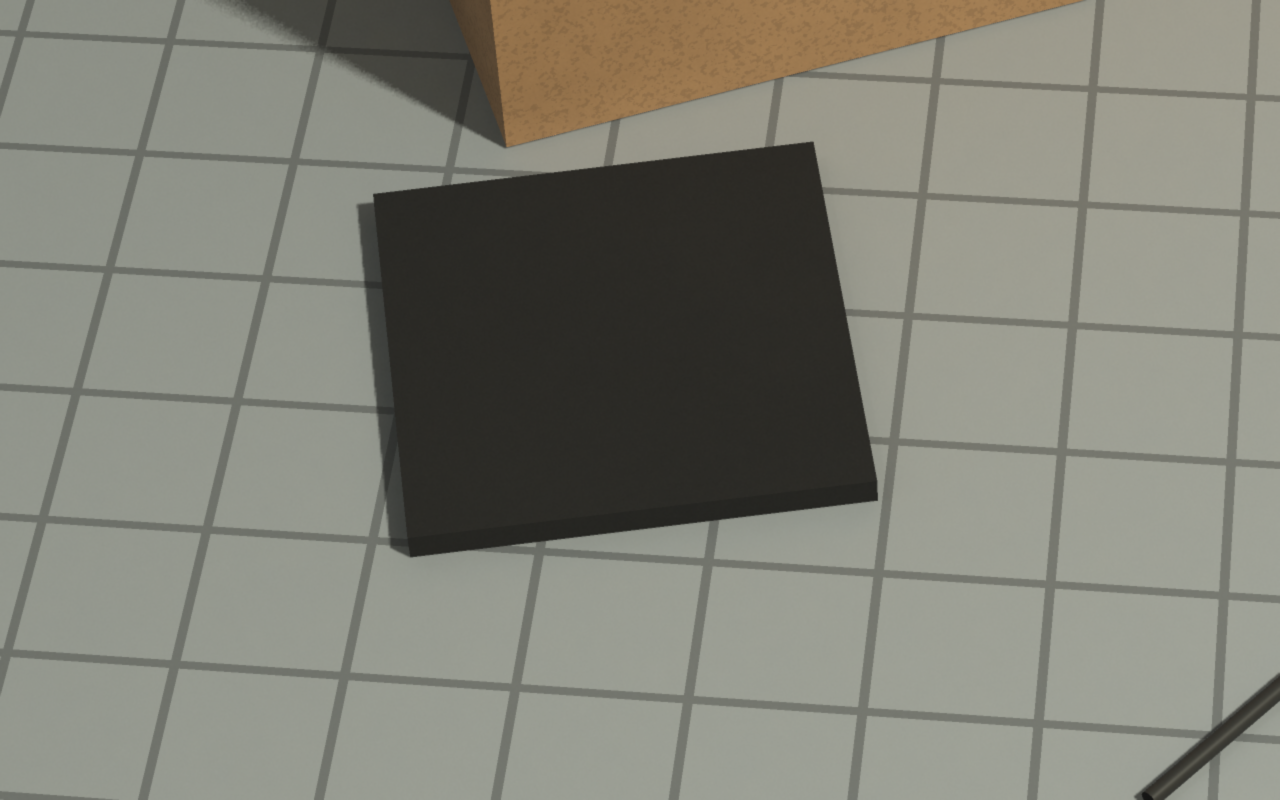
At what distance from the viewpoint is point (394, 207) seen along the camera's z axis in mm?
1088

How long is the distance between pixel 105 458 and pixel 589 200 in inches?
5.18

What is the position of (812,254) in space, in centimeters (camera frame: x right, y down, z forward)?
(4.1, -3.4, 107.1)

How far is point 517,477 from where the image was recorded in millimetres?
1033

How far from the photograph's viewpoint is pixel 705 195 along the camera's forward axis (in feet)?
3.561

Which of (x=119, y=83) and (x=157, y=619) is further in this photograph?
(x=119, y=83)

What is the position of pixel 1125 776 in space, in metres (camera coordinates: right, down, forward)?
(0.104, 0.081, 0.979)

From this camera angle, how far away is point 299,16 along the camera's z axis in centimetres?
114.2

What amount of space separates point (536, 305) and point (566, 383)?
0.025 metres

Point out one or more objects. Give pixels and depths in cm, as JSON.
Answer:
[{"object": "tile", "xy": [619, 350], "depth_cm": 105.5}]

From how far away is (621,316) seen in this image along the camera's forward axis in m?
1.062

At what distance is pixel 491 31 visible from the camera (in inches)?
42.57

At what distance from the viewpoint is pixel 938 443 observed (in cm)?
104.1

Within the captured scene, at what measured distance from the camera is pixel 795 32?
110.8 centimetres

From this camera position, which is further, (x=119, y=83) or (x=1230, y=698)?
(x=119, y=83)

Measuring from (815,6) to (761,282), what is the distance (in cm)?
7.8

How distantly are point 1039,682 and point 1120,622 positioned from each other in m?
0.024

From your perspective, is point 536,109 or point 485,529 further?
point 536,109
